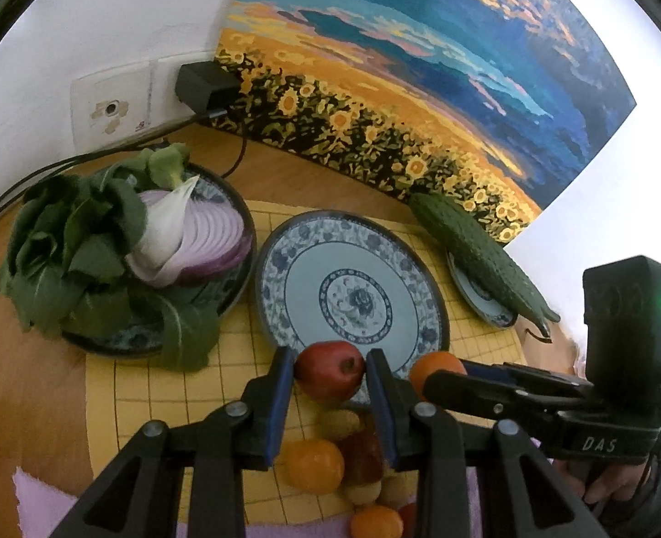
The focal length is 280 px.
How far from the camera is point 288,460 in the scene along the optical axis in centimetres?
12.8

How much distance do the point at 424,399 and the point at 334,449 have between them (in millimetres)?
57

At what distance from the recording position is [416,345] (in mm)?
225

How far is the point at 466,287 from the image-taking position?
0.308 m

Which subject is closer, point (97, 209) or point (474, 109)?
point (97, 209)

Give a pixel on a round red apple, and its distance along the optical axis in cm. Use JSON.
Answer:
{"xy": [330, 370], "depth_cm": 10.9}

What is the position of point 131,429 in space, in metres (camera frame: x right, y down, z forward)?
(-0.115, 0.091, 0.111)

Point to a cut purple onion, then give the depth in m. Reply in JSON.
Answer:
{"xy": [201, 241], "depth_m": 0.142}

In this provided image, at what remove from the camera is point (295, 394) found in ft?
0.556

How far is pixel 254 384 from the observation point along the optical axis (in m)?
0.090

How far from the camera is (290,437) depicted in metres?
0.151

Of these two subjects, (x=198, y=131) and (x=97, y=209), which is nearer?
(x=97, y=209)

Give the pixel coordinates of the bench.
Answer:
(28, 373)

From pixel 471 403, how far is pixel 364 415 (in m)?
0.089

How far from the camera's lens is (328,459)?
0.413 ft

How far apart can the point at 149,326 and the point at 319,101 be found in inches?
10.75

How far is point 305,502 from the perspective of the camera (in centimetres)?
12.8

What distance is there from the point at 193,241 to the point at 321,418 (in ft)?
0.428

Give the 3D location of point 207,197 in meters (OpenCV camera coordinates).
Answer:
(-0.103, -0.061, 0.215)

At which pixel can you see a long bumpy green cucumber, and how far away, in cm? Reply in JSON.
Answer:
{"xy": [481, 255], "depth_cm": 28.5}

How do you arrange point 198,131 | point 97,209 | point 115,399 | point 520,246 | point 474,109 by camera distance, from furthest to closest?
point 520,246 → point 198,131 → point 474,109 → point 115,399 → point 97,209
